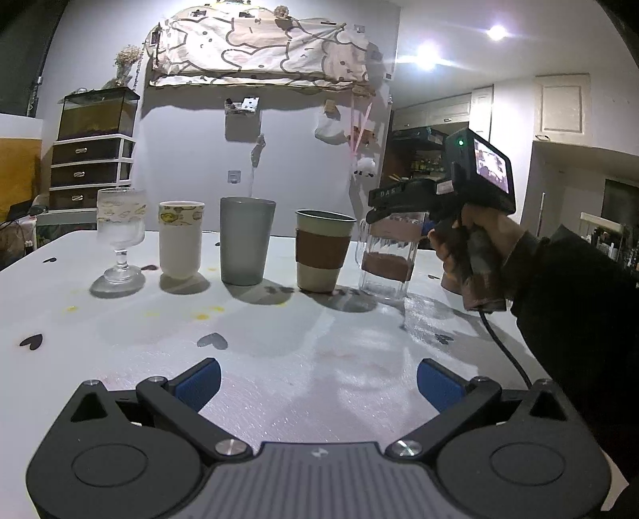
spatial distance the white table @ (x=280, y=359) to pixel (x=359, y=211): 118.8 centimetres
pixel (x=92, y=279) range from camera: 32.1 centimetres
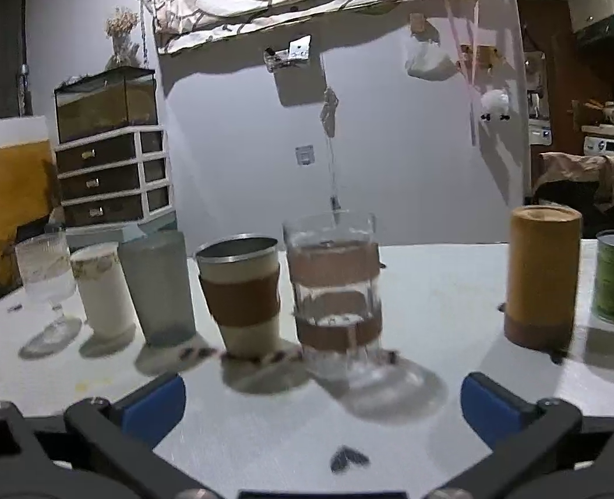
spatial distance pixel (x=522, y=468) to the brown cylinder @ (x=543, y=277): 30.7 centimetres
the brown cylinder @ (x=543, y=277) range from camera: 32.1 centimetres
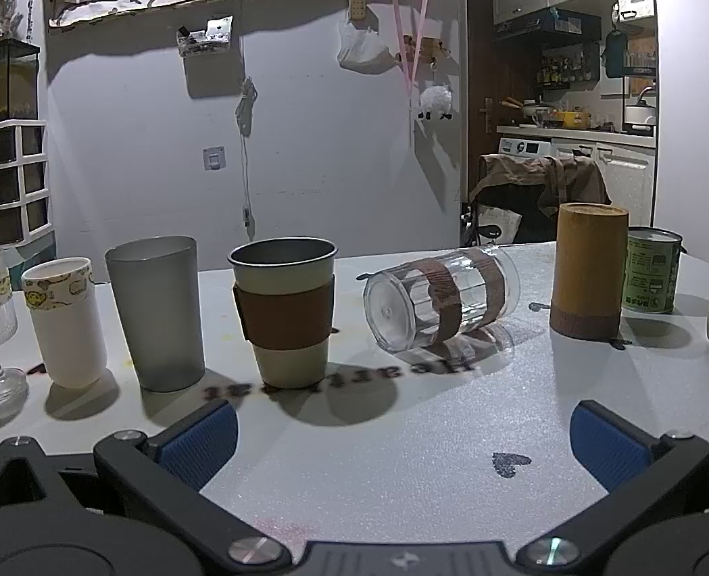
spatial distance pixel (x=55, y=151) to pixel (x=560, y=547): 136.9 centimetres
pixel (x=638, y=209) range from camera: 194.0 centimetres
